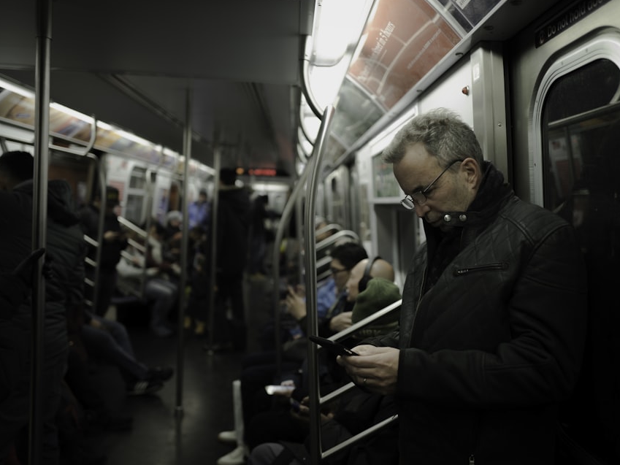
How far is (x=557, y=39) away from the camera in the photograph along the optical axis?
4.71ft

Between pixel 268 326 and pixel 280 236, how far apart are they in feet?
3.62

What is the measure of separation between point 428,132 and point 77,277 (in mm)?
2569

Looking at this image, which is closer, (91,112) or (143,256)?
(91,112)

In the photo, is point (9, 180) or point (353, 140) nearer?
point (9, 180)

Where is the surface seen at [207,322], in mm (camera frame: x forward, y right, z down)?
(6214, -1349, 1190)

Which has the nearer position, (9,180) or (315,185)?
(315,185)

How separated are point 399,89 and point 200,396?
10.4 ft

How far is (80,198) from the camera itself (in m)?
5.82

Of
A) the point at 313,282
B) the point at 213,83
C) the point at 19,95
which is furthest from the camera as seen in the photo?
the point at 213,83

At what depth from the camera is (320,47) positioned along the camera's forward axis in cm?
234

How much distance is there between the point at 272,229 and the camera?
14768mm

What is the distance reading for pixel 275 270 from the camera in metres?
3.57

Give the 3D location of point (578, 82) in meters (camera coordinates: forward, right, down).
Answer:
(1.37, 0.80, -0.45)

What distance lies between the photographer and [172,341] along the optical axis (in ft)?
20.0

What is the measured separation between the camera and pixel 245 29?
1985mm

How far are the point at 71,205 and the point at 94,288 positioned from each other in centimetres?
286

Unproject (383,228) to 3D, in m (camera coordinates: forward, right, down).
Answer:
(4.31, 0.68, -0.03)

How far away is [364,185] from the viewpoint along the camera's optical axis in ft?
15.0

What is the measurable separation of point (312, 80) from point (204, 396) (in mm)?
2889

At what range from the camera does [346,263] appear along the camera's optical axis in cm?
334

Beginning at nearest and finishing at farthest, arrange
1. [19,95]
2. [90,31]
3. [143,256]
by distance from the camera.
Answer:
[90,31]
[19,95]
[143,256]

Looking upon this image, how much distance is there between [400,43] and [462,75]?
0.49 meters
